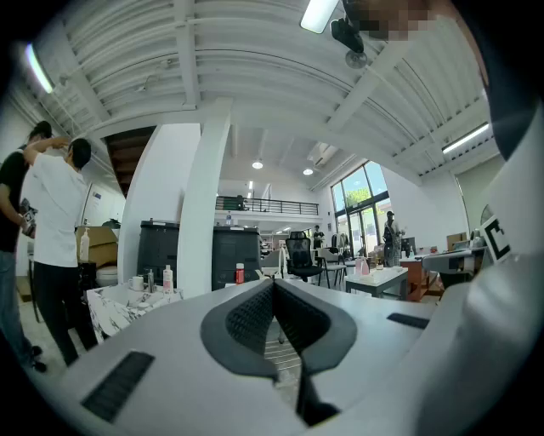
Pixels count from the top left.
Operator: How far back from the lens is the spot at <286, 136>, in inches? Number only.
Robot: 213.2
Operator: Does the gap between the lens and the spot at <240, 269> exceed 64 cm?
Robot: yes
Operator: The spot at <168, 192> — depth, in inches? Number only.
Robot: 63.3
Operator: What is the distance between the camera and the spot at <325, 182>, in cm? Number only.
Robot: 704.6
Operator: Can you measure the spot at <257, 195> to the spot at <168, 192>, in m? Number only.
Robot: 5.699
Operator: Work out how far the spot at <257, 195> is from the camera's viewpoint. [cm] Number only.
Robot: 718.7
